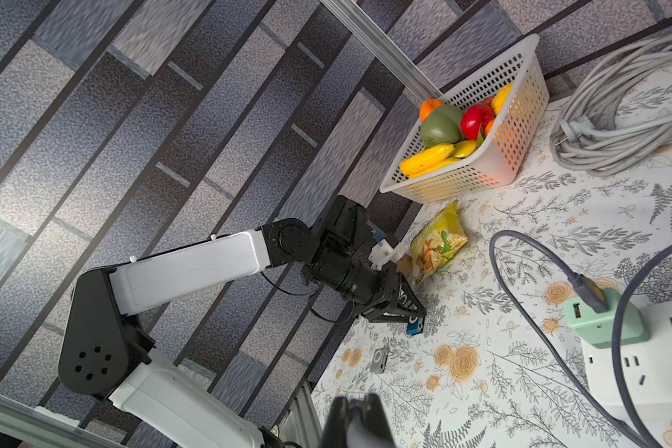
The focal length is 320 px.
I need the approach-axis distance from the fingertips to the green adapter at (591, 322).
13.9 cm
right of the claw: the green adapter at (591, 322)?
yes
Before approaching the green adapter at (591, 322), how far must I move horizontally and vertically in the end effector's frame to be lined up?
19.0 cm right, 8.9 cm down
